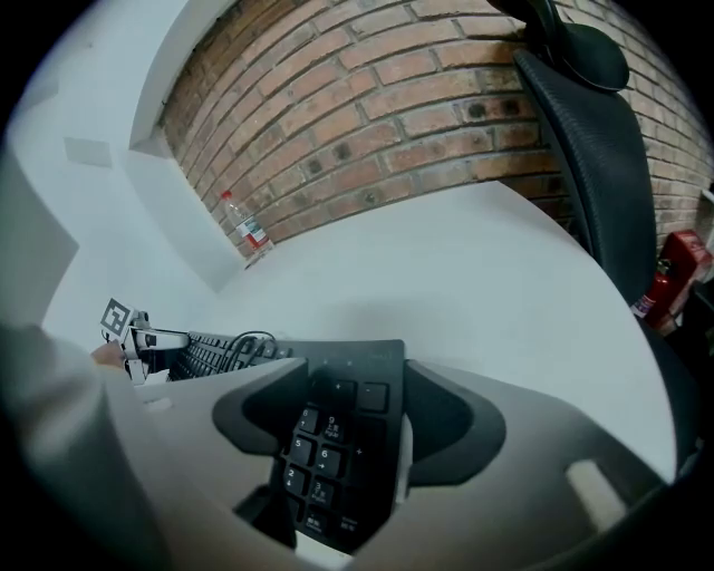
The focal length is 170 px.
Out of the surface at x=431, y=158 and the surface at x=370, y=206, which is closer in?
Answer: surface at x=431, y=158
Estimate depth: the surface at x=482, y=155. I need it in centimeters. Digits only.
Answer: 24.6
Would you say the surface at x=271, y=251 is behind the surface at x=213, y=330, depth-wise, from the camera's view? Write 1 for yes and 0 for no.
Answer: 1
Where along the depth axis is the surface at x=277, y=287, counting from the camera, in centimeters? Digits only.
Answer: 29.6
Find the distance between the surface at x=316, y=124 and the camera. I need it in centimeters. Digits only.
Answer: 28.1
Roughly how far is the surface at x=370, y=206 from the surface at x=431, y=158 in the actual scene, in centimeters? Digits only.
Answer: 17.3
